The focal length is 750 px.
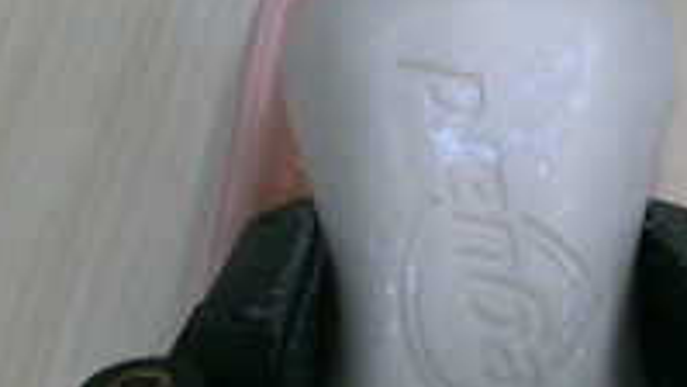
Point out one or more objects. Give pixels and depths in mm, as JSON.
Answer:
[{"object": "white soap bar", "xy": [491, 298], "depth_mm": 73}]

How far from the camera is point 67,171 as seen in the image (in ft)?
0.626

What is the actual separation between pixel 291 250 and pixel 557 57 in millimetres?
34

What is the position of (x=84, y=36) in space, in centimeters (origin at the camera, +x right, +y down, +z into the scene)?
(-6.4, -3.9, 19.5)

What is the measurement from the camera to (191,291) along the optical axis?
0.599ft

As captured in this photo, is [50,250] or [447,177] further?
[50,250]

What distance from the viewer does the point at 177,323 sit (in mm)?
182

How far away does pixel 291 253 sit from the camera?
0.263ft

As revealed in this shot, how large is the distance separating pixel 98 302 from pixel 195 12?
0.075m

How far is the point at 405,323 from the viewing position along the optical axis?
7.4 cm

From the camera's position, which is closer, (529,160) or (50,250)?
(529,160)

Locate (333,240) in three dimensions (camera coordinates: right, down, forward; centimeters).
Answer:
(-0.1, 0.5, 8.2)

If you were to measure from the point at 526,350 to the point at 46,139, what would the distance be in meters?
0.154

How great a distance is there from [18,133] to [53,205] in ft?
0.068

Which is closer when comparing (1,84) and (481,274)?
(481,274)

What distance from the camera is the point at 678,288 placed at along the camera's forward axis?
7.5 cm

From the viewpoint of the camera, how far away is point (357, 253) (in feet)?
0.255

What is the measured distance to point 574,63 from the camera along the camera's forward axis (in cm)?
7.5
